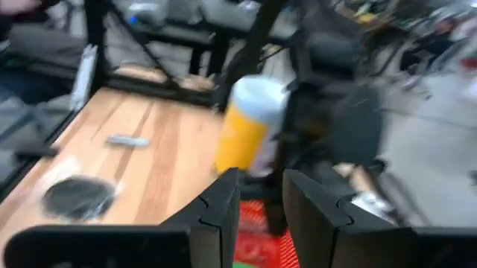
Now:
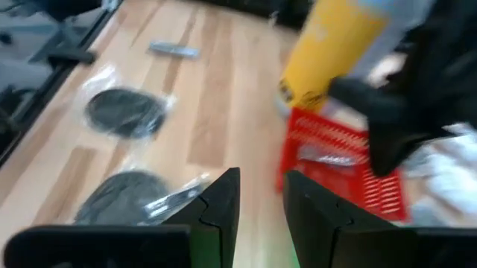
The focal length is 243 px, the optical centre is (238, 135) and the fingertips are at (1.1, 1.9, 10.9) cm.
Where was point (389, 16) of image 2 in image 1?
[267, 125]
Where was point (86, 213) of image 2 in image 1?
out of view
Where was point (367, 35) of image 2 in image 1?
[258, 135]
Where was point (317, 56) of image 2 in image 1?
[231, 148]
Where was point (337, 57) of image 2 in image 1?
[245, 149]
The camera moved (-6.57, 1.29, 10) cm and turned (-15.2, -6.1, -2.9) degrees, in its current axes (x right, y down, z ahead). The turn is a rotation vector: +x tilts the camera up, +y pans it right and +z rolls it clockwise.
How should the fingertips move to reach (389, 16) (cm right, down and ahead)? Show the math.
Match in image 1: (267, 125)
Lens distortion: small
Corrected for the turn = (267, 125) rotated by (15.2, 6.1, 2.9) degrees = (298, 60)
Parallax in x = 298 - 389 = -91 px
Pixels from centre = 298 - 238 = 60 px
Depth = (focal length * move right - pixels from centre * move ahead) / parallax = (243 * (-6.57) - 60 * 10) / (-91) = (-1596.51 - 600) / (-91) = -2196.51 / (-91) = 24.1 cm
Right of the camera ≈ 15.2 cm
Down from the camera ≈ -12.0 cm
Offset = (right, down, depth) - fingertips = (15.2, -12.0, 24.1) - (1.1, 1.9, 10.9) = (14.1, -13.9, 13.2) cm
Between the fingers? no
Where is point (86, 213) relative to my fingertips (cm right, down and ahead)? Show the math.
Match in image 1: out of view, so can't triangulate
Depth by eye ≈ 23.2 cm
Right of the camera ≈ -14.7 cm
Down from the camera ≈ 7.6 cm
Offset = (right, down, depth) - fingertips = (-14.7, 7.6, 23.2) - (1.1, 1.9, 10.9) = (-15.8, 5.7, 12.3) cm
Between the fingers? no
